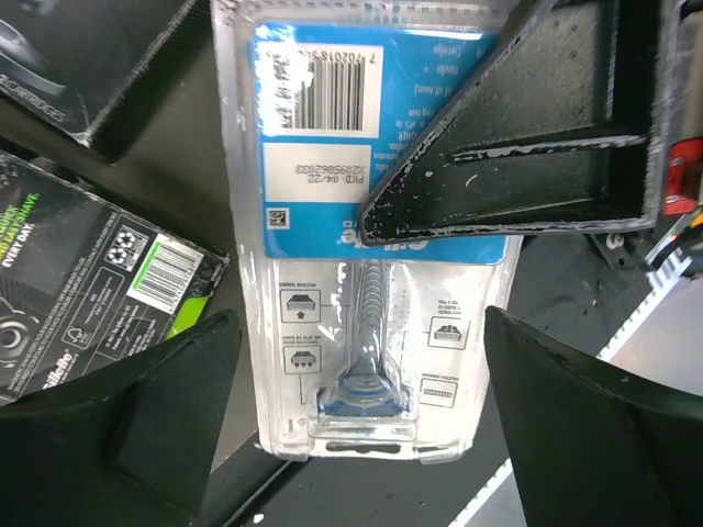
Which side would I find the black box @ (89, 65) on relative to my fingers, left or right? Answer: Left
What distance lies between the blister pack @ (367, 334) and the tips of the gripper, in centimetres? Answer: 1.5 cm
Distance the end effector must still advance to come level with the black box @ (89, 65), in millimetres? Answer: 107 mm
